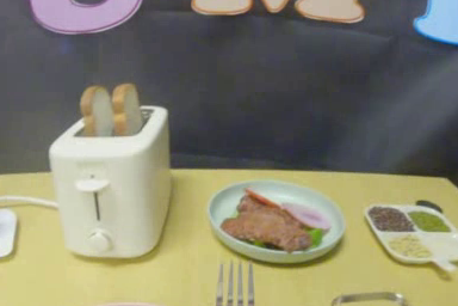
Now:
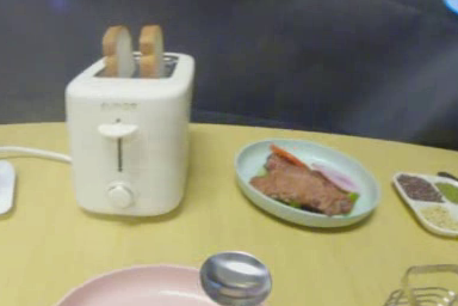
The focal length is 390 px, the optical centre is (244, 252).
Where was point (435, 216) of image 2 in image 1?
[403, 246]
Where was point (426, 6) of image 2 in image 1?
[397, 33]
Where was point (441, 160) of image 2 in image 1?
[422, 189]
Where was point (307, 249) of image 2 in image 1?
[269, 283]
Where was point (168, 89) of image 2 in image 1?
[137, 145]
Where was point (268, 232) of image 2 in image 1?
[235, 269]
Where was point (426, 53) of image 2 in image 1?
[402, 80]
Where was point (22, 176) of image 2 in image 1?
[22, 222]
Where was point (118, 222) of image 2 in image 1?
[102, 264]
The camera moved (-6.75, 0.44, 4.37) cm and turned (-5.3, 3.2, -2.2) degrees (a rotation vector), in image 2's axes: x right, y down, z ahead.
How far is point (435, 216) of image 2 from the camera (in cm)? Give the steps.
In image 1: (403, 246)
Lens distortion: too large to triangulate
Depth by eye ≈ 52.5 cm
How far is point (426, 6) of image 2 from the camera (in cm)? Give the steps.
In image 1: (397, 33)
Lens distortion: too large to triangulate
Depth by eye ≈ 58.7 cm
